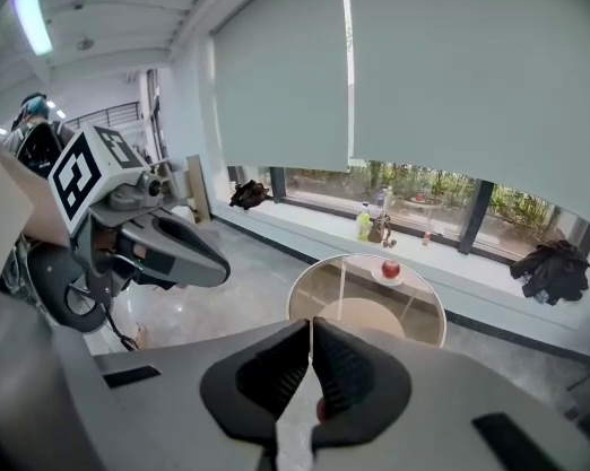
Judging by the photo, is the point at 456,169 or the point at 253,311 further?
the point at 253,311

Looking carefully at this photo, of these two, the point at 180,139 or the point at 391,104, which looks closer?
the point at 391,104

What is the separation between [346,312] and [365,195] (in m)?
1.016

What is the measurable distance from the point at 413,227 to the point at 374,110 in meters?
0.855

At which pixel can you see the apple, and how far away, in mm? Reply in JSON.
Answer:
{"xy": [389, 268], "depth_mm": 671}

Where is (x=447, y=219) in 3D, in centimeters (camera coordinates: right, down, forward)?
(109.8, -11.4, 96.4)

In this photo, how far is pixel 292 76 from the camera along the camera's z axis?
1051 mm

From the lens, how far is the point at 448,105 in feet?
1.852

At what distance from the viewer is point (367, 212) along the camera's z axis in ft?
3.458

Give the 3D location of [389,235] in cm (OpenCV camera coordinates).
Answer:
(63.2, 0.1, 104.3)

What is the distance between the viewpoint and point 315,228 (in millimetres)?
1308

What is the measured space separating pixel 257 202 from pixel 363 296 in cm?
149.7

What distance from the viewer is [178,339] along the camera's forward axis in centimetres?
100.7

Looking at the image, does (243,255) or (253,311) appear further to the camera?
(243,255)

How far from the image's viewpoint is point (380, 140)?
90.6cm

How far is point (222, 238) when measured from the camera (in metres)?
2.148

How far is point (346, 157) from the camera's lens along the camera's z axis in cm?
110.3

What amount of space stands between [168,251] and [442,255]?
1.283 metres
